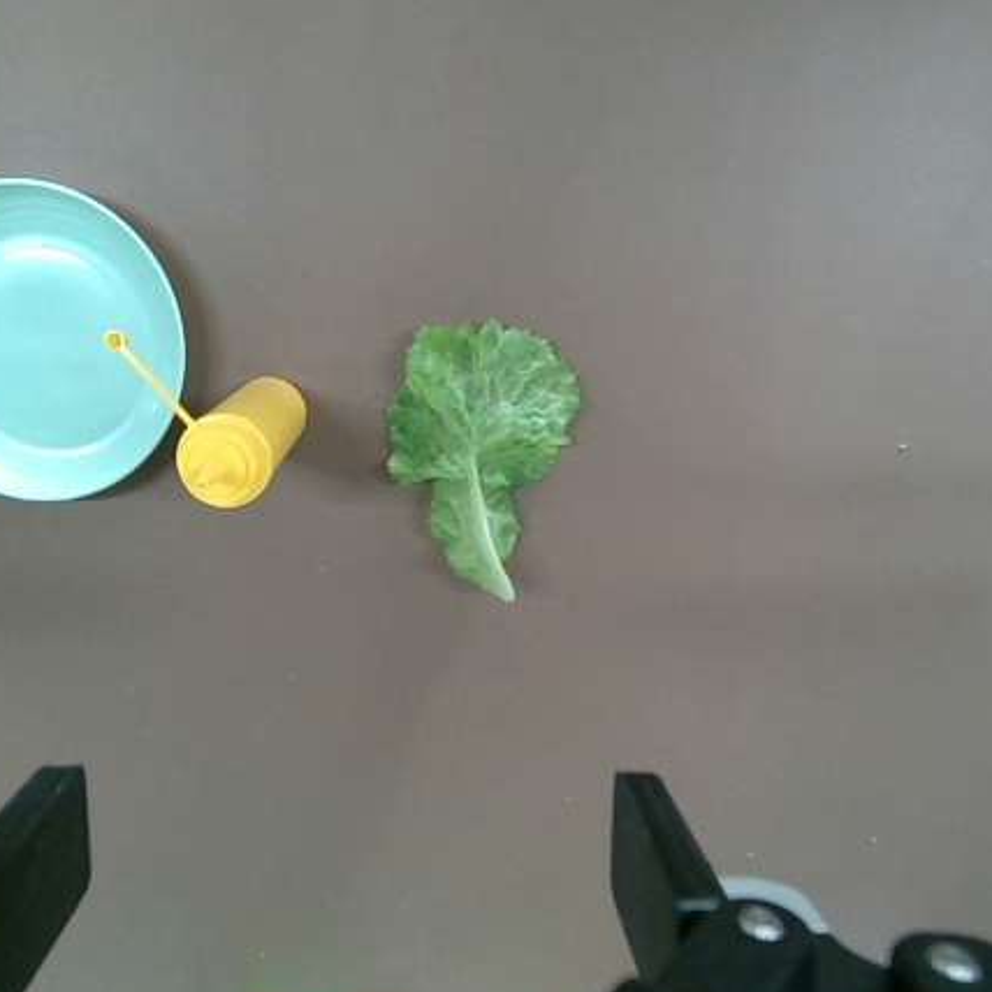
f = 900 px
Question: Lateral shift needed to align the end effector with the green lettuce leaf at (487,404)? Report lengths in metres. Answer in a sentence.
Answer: The lateral offset of the green lettuce leaf at (487,404) from the gripper fingertips is 0.057 m to the right.

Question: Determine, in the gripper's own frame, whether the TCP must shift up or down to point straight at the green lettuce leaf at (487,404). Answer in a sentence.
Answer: To aim directly at the green lettuce leaf at (487,404), the end effector must shift, in its own frame, up.

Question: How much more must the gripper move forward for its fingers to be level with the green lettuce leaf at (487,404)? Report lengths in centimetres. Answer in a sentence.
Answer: Moving straight along its axis, the tool tip reaches the level of the green lettuce leaf at (487,404) after 39.6 cm.

